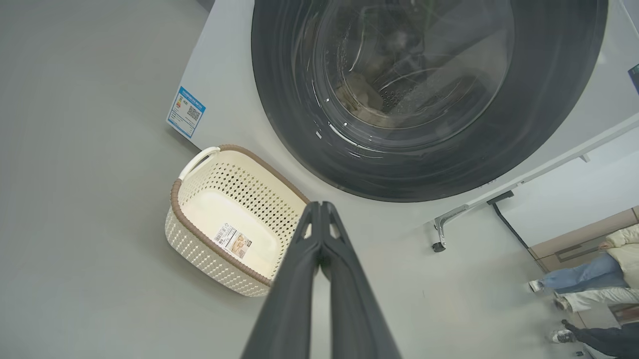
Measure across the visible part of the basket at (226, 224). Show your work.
Physical size ≈ 25.3 cm
Endpoints: (203, 272), (260, 158)
Apparent size = √((260 - 203)² + (272 - 158)²) = 127 px
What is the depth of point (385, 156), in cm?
47.0
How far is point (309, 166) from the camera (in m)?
0.49
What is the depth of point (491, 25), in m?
0.34
